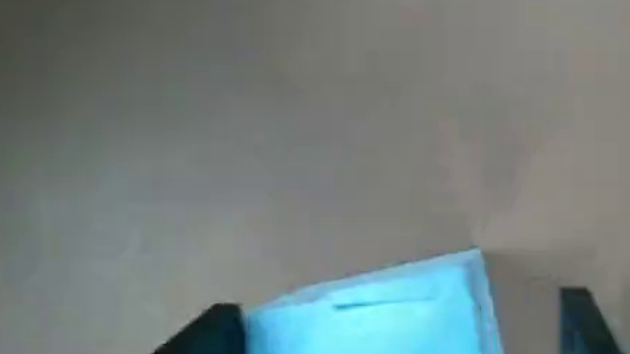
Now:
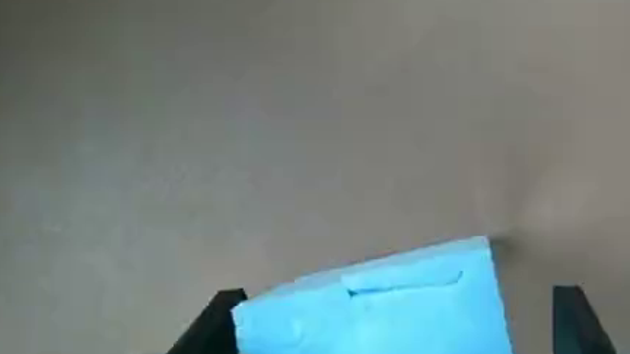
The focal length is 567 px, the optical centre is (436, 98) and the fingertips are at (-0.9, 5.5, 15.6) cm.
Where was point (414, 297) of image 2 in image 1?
[398, 311]
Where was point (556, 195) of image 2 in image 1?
[543, 206]
